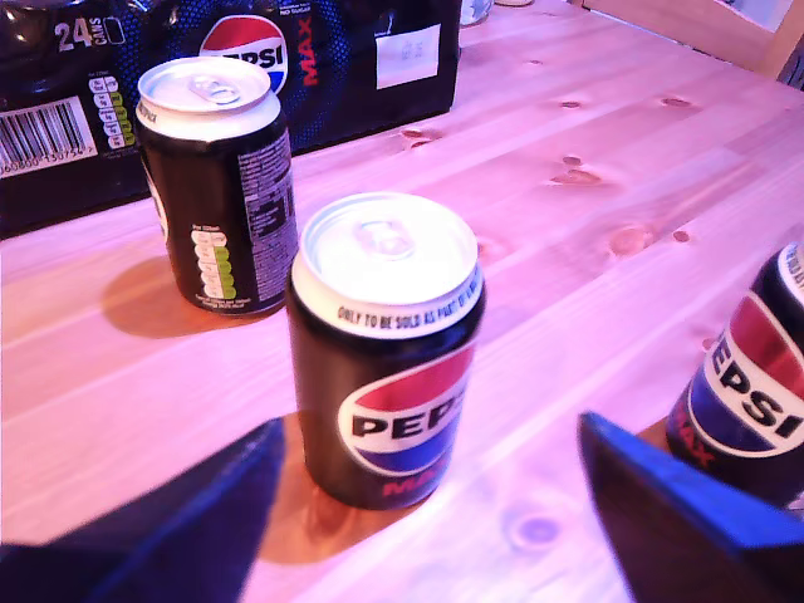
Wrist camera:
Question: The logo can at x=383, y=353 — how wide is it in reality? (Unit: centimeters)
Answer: 5.8 centimeters.

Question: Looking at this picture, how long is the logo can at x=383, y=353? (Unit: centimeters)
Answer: 12.0 centimeters.

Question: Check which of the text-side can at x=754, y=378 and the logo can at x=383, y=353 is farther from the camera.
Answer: The text-side can.

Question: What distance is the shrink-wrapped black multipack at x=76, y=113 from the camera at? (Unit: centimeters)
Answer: 32.0 centimeters.

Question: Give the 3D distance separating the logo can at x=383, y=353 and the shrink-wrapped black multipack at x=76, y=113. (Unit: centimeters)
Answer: 26.9 centimeters.

